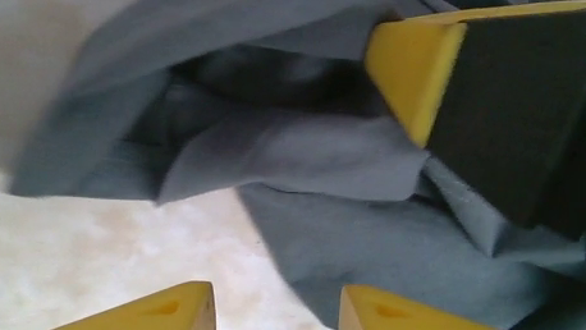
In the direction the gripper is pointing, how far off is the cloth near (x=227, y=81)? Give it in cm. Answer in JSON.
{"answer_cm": 10.8}
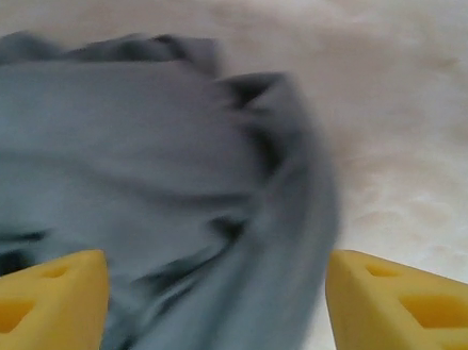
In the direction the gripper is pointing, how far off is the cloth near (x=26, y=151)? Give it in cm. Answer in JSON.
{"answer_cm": 7.3}
